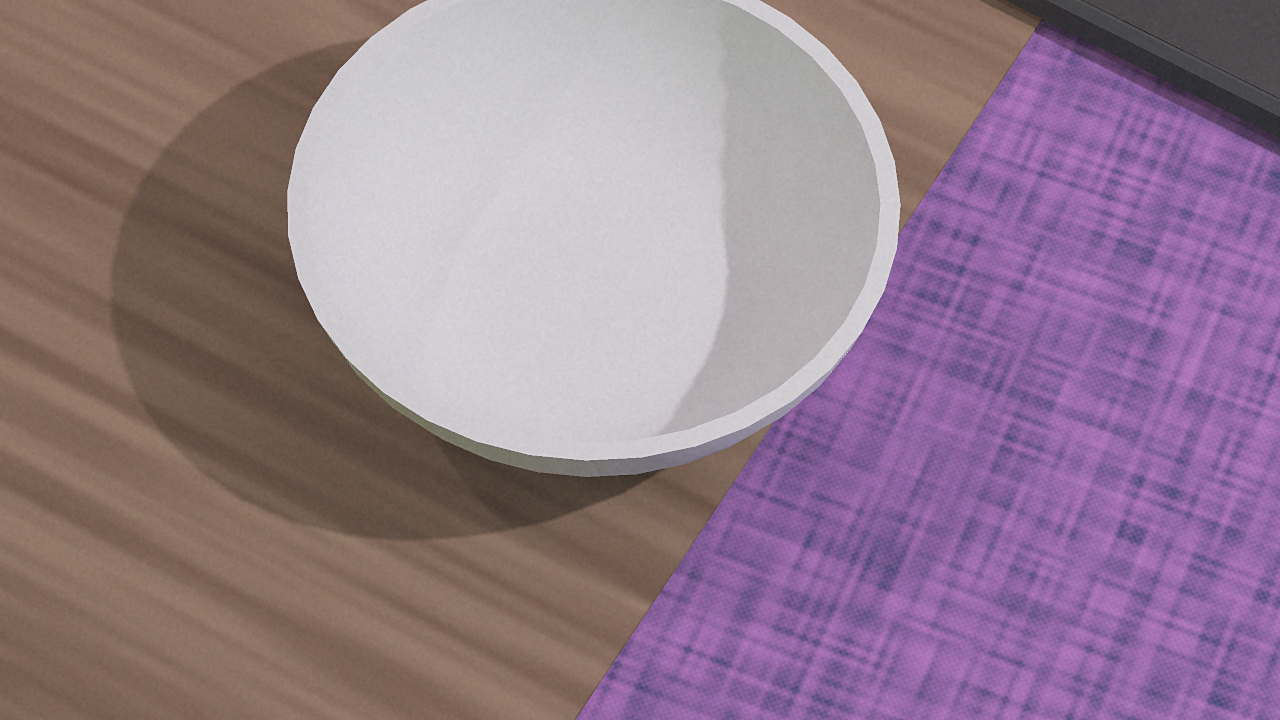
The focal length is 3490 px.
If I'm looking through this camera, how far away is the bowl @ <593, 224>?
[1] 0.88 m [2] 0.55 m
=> 2
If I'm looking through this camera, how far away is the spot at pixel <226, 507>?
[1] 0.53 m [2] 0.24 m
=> 1
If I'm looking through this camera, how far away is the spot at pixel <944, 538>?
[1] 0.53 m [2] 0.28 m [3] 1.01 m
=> 1
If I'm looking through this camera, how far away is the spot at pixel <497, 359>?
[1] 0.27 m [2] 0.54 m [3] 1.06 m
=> 2
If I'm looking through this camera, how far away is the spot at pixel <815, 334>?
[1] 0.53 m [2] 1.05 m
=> 1
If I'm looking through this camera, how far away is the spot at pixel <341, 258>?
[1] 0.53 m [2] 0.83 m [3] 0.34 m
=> 1
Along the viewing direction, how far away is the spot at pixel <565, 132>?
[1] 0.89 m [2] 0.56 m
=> 2
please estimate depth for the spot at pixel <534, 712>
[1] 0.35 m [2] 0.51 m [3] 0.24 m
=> 2
